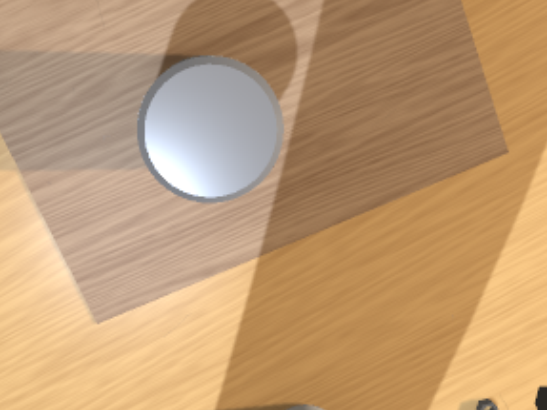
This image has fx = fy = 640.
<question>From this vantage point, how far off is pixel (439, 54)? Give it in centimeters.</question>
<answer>43.7 cm</answer>
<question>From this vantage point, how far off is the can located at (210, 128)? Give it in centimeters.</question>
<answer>31.8 cm</answer>
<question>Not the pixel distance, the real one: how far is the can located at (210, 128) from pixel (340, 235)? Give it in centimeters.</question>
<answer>17.0 cm</answer>
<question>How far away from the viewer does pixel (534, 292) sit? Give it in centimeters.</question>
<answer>48.8 cm</answer>
